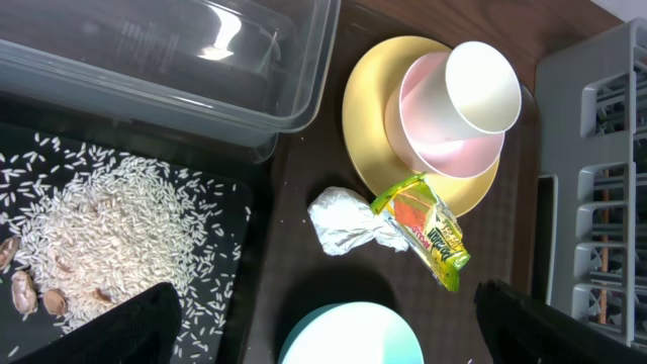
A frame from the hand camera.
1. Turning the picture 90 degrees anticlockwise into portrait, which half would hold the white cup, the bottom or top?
top
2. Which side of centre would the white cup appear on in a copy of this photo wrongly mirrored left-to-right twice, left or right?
right
